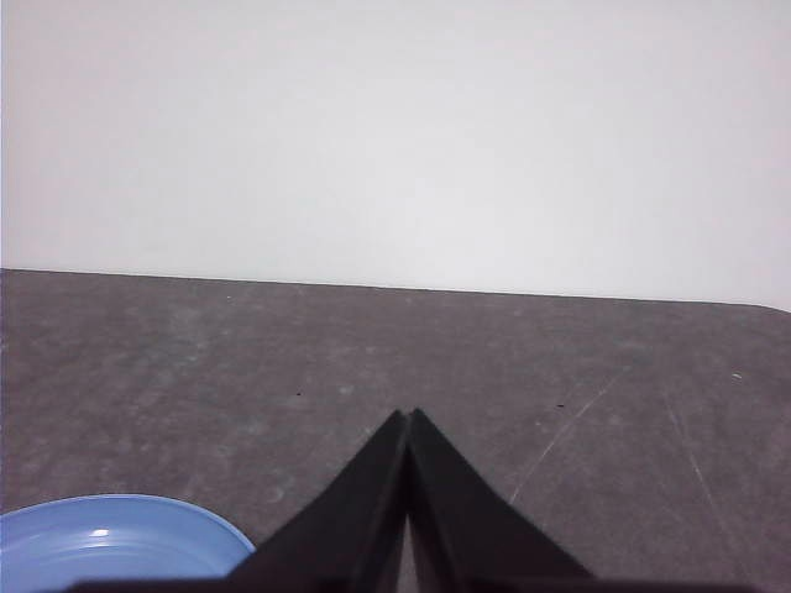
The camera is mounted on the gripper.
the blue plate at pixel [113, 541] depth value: 30.4 cm.
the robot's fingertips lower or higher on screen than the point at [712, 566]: Higher.
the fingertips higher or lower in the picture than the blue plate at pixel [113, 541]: Higher.
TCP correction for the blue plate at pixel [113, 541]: Left 15.9 cm; down 16.3 cm.
